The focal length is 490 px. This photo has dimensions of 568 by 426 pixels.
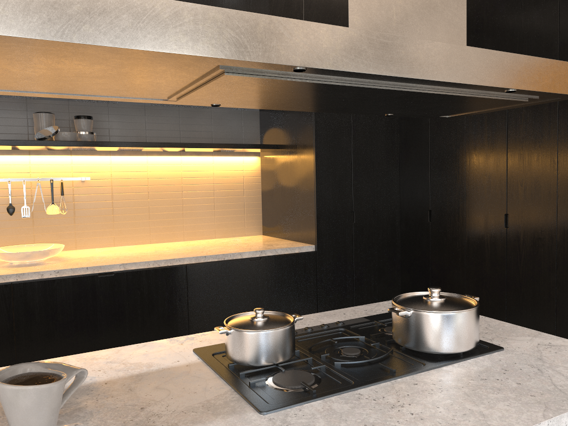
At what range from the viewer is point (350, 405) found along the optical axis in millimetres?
1142

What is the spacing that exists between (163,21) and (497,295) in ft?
11.0

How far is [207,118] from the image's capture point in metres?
4.58

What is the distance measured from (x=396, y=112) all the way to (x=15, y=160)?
3.34m

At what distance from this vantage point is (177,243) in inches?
171

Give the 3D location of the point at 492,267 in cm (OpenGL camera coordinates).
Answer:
(151, -39, -358)

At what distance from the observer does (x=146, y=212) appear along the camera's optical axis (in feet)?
14.3

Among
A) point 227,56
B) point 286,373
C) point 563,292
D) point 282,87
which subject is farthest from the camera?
point 563,292

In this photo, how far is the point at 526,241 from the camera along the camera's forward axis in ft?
10.9

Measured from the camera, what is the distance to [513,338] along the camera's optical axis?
1589mm

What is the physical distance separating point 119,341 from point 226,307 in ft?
2.57

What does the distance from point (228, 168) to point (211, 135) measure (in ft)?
1.17

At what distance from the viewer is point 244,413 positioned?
3.66 ft

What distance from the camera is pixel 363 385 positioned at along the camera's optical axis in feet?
4.06

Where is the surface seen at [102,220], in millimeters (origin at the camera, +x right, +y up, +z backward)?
(-1540, -64, -4182)

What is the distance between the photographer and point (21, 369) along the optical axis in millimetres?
1098

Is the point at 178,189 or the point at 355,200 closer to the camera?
the point at 355,200

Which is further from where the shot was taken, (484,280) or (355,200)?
(355,200)

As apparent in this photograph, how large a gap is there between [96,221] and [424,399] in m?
3.57

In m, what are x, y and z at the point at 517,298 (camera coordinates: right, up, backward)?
(1.62, -0.59, -3.40)

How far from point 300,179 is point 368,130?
2.35 feet

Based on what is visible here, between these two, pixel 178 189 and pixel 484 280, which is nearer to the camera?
pixel 484 280

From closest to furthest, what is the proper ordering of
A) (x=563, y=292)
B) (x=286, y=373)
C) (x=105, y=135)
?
(x=286, y=373)
(x=563, y=292)
(x=105, y=135)
